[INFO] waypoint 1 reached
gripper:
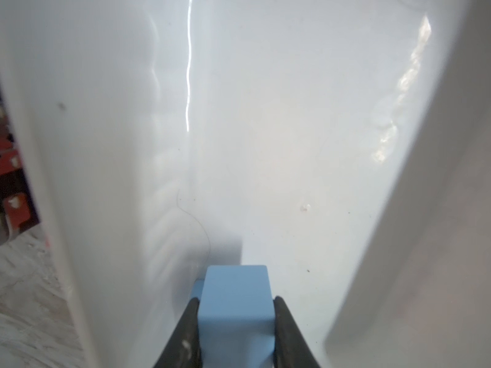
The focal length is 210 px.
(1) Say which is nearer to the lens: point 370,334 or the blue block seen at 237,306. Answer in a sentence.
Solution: Looking at point 370,334 and the blue block seen at 237,306, what sits nearer the lens is the blue block seen at 237,306.
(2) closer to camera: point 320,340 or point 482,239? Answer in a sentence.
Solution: For point 320,340 versus point 482,239, closer to the camera is point 482,239.
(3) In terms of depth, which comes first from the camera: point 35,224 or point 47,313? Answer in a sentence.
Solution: Looking at point 35,224 and point 47,313, what sits nearer the lens is point 35,224.
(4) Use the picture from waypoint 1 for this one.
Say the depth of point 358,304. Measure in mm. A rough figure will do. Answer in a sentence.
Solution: The estimated depth of point 358,304 from the camera is 135 millimetres.
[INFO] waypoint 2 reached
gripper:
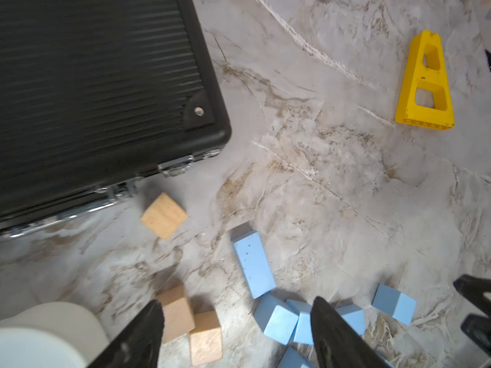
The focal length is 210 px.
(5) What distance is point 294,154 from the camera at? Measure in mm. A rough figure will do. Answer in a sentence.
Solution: The distance from the camera to point 294,154 is 254 millimetres.
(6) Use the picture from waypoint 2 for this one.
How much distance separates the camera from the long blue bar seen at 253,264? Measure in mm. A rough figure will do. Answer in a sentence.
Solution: Seen from the camera, the long blue bar seen at 253,264 lies at a depth of 216 millimetres.
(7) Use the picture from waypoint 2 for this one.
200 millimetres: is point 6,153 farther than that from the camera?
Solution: Nope.
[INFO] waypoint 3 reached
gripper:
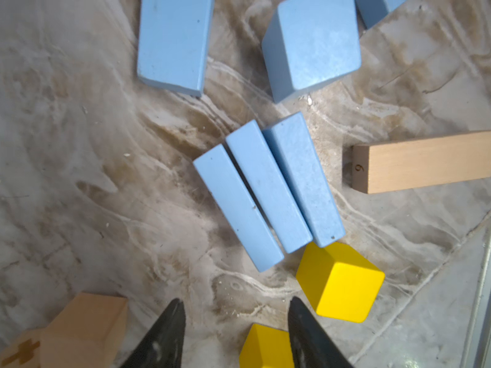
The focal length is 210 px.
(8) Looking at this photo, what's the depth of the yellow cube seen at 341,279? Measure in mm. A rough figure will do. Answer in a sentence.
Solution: Relative to the camera, the yellow cube seen at 341,279 sits at a depth of 104 millimetres.
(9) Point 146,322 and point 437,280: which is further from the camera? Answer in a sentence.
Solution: Of point 146,322 and point 437,280, the one with the larger depth is point 437,280.
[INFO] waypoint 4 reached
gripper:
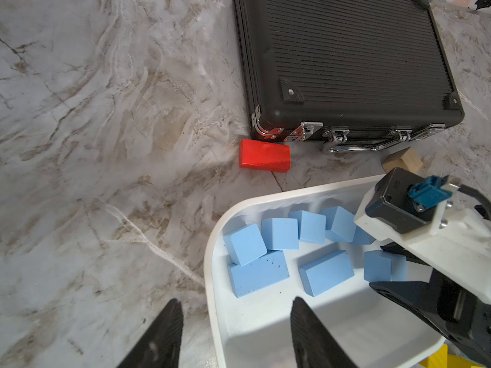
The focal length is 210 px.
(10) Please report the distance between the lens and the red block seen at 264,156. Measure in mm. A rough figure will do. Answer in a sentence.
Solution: In this image, the depth of the red block seen at 264,156 is roughly 241 millimetres.
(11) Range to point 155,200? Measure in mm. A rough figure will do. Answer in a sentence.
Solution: In this image, the depth of point 155,200 is roughly 208 millimetres.
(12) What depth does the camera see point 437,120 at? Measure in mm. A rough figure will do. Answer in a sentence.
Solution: Measured from the camera, point 437,120 is 282 millimetres away.
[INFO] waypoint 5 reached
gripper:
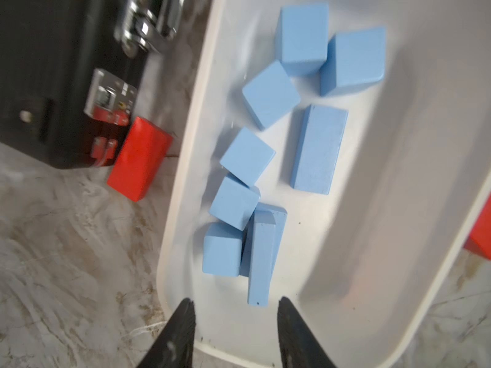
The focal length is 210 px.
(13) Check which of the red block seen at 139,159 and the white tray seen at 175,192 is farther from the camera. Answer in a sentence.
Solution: Comparing how far the red block seen at 139,159 and the white tray seen at 175,192 are from the camera, the farther is the red block.
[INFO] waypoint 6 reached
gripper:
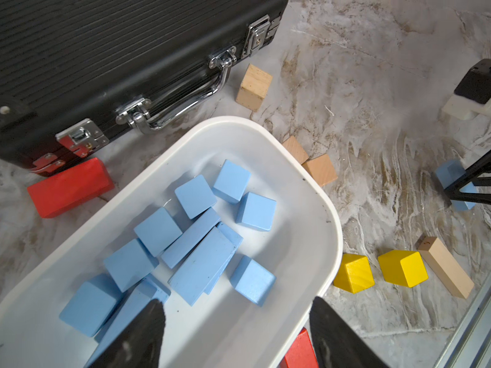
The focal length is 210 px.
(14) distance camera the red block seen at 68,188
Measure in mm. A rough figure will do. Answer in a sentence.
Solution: The red block seen at 68,188 appears at a camera distance of 178 millimetres.
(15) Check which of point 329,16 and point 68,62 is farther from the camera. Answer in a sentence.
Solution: Comparing how far point 329,16 and point 68,62 are from the camera, the farther is point 329,16.
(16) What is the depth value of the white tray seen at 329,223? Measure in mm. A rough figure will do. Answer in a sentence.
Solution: From the look of it, the white tray seen at 329,223 is 187 millimetres from the camera.
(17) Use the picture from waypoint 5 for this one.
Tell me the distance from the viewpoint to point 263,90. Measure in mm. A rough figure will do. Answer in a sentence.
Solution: The photo places point 263,90 at a depth of 141 millimetres.
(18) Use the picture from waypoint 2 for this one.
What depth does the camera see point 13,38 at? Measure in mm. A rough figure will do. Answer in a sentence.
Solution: From where the picture was taken, point 13,38 is about 127 millimetres away.
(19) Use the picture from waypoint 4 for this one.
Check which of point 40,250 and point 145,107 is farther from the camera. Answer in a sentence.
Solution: Checking point 40,250 against point 145,107, the farther from the camera turns out to be point 145,107.
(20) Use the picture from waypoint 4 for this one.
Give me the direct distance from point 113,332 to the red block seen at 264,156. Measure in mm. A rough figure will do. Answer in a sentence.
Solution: The Euclidean distance from point 113,332 to the red block seen at 264,156 measures 217 millimetres.
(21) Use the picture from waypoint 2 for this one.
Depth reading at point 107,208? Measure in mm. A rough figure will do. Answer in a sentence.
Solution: Measured from the camera, point 107,208 is 189 millimetres away.
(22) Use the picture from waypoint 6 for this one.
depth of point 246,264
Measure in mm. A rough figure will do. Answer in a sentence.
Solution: The depth of point 246,264 is 196 millimetres.
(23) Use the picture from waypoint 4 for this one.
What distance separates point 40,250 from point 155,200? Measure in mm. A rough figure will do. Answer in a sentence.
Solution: A string stretched from point 40,250 to point 155,200 would measure 101 millimetres.
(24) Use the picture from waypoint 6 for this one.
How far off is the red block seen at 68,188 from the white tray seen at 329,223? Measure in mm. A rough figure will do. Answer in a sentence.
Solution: The white tray seen at 329,223 and the red block seen at 68,188 sit about 234 millimetres from each other.
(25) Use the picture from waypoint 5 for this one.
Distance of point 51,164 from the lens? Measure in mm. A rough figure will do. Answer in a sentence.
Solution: From the lens, point 51,164 is about 122 millimetres away.
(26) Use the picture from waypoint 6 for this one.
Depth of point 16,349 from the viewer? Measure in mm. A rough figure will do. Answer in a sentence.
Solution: From the look of it, point 16,349 is 121 millimetres from the camera.
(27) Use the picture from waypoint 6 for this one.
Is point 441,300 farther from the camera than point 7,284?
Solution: Yep.
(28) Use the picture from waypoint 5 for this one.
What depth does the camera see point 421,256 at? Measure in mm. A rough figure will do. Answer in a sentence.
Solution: Looking through the camera, point 421,256 is about 135 millimetres away.
